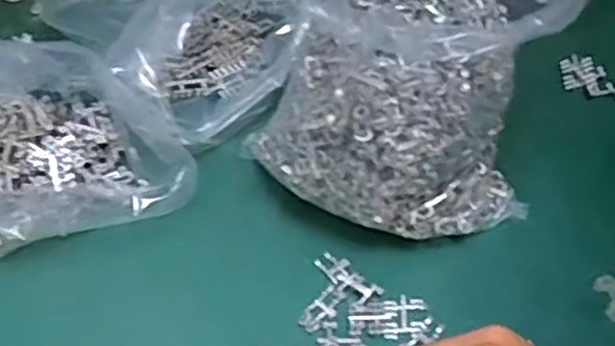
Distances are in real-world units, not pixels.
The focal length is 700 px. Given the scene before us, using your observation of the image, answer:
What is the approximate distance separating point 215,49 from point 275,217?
0.507 feet

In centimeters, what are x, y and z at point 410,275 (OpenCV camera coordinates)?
(6.8, 6.8, 45.7)

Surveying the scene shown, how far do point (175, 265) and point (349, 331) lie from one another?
128mm

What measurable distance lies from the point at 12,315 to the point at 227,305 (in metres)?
0.138

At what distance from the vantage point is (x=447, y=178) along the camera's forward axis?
1.422 ft

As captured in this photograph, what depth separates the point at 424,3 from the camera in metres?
0.425

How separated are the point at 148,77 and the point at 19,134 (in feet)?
0.307

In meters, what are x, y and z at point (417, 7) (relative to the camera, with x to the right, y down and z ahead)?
(0.067, -0.101, 0.425)

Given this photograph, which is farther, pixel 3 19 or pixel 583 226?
pixel 3 19

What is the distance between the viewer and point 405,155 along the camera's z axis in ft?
1.273

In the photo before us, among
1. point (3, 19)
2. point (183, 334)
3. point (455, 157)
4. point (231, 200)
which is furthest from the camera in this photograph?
point (3, 19)

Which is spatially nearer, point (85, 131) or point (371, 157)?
point (371, 157)

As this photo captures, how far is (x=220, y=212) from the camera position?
19.52 inches

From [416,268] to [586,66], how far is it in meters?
0.226

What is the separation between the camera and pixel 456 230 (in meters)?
0.450

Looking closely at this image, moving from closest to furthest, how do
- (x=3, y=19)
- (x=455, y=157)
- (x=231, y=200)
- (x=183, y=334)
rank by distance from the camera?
1. (x=455, y=157)
2. (x=183, y=334)
3. (x=231, y=200)
4. (x=3, y=19)

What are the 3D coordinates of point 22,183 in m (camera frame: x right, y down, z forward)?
(-0.188, 0.007, 0.484)

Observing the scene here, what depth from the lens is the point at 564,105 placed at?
20.82 inches

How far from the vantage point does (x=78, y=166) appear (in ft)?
1.635

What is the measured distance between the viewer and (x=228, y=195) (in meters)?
0.504

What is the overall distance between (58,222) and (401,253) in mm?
233

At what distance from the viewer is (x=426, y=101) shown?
398 mm
